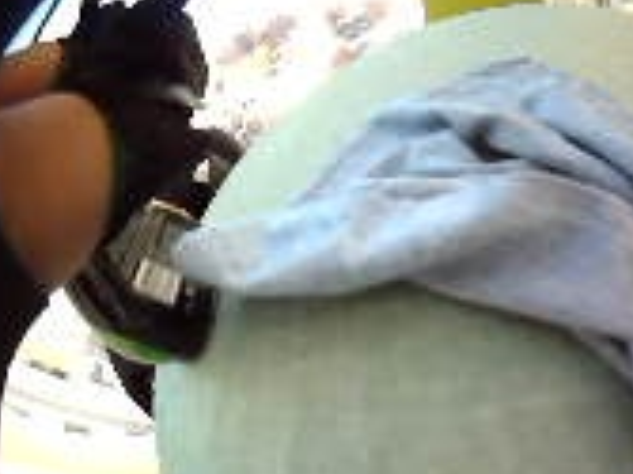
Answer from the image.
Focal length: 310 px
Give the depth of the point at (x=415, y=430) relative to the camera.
Close to 93 millimetres.

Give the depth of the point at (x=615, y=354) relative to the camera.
Close to 61 millimetres.

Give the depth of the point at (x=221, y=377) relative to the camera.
Close to 175 millimetres.

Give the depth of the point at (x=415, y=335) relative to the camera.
Close to 117 millimetres.

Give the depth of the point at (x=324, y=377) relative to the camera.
Close to 130 millimetres.

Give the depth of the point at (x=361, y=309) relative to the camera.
Close to 140 millimetres.

